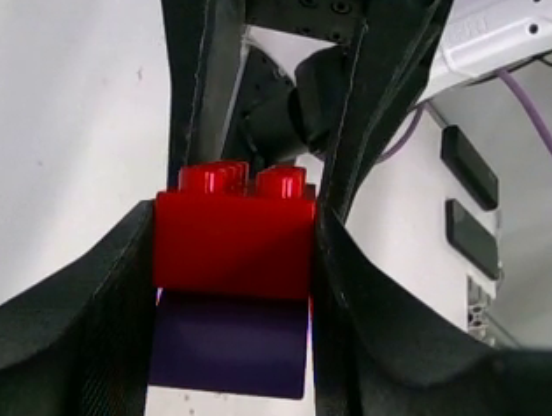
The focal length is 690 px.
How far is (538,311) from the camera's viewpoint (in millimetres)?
1705

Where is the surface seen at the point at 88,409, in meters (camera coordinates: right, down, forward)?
(-0.024, 0.025, 0.088)

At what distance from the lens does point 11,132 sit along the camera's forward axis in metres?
0.47

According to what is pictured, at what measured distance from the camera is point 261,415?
0.61 m

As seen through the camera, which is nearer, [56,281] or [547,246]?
[56,281]

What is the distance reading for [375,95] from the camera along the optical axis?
16.4cm

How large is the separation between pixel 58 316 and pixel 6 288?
15.22 inches

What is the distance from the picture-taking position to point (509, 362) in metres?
0.04

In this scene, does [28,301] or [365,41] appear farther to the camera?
[365,41]

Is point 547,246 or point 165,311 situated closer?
point 165,311

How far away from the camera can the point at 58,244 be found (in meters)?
0.48

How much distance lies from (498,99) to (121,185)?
752 millimetres

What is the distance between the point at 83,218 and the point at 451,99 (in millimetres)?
748

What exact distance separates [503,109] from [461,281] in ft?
1.02

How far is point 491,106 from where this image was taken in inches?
43.82

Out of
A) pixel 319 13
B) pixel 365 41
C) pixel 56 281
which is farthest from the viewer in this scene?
pixel 319 13

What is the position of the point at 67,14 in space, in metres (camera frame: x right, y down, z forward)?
(-0.168, -0.154, 0.534)

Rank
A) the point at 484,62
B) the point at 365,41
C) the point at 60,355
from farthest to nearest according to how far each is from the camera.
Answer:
the point at 484,62 > the point at 365,41 > the point at 60,355

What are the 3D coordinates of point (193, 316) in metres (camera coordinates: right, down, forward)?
(-0.016, 0.020, 0.134)

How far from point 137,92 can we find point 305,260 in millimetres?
473

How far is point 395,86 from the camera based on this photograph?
0.17 metres

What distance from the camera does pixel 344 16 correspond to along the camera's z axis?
197 mm

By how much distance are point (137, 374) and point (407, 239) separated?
804 millimetres
